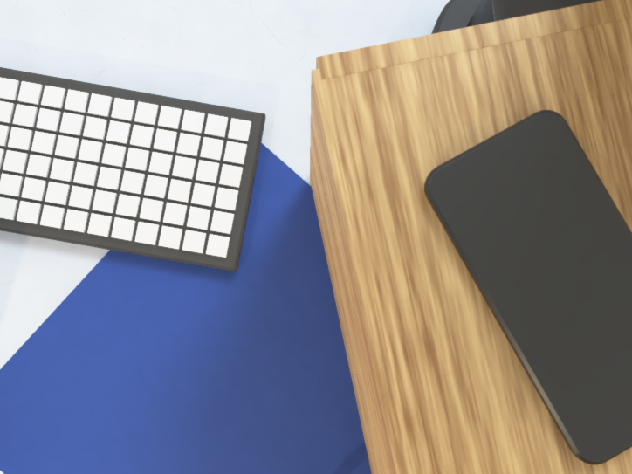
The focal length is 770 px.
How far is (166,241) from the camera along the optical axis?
24.06 inches

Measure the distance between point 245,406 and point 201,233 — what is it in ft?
0.467

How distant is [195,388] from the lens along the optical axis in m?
0.616

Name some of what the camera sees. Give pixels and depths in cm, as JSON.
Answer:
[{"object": "phone", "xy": [561, 281], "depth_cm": 33.9}, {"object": "keyboard", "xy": [111, 167], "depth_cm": 62.0}]

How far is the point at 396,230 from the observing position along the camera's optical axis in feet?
1.144

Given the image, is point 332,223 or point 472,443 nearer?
point 472,443

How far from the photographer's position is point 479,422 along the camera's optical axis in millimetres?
340

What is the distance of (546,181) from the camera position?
343 millimetres

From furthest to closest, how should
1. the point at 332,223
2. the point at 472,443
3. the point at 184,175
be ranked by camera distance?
the point at 184,175, the point at 332,223, the point at 472,443

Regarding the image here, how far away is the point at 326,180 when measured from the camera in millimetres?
408

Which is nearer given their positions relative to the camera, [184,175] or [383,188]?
[383,188]

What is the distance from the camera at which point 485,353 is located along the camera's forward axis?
1.127ft

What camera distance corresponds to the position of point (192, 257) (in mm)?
613

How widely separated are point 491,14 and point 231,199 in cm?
24.0

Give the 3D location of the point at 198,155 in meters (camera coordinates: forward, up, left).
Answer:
(0.621, 0.065, 0.094)

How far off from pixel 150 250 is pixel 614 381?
38.5 centimetres

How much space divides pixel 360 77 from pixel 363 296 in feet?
0.330

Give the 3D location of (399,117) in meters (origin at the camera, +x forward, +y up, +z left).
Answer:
(0.354, 0.055, -0.038)
